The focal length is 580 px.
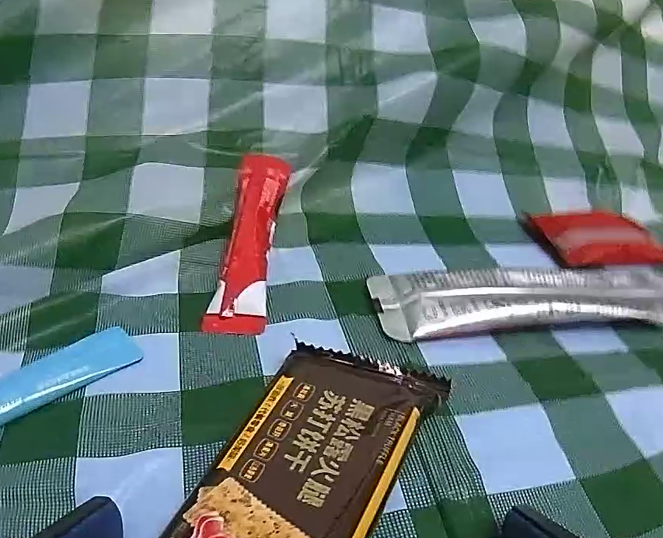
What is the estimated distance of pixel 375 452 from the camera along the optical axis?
0.468ft

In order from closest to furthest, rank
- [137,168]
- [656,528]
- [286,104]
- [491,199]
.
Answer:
[656,528] < [137,168] < [286,104] < [491,199]

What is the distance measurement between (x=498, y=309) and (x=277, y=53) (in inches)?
6.70

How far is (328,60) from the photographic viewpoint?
0.294 m

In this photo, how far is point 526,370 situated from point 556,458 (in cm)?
4.2

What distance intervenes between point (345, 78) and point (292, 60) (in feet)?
0.094

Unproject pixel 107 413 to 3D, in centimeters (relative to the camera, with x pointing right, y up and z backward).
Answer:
(-7.0, -4.3, -16.7)

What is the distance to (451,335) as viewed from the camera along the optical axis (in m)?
0.211

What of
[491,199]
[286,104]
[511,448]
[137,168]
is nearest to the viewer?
[511,448]

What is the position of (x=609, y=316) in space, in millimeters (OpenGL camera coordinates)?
(118, -16, -227)

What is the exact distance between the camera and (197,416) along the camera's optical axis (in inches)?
6.63

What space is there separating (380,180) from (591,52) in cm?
19.2

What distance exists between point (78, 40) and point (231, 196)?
115 millimetres

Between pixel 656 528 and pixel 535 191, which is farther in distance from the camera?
pixel 535 191

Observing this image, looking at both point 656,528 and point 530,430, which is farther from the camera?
point 530,430

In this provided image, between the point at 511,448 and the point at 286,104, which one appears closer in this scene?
the point at 511,448

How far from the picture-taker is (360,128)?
11.50 inches

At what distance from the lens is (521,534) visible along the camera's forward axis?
0.378 feet

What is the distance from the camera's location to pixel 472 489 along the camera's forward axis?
0.489 ft

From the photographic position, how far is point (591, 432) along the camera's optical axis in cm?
17.0

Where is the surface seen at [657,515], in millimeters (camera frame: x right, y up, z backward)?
(97, -68, -140)

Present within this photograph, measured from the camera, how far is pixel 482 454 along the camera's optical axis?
0.528 ft

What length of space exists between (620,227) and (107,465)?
28.5 centimetres
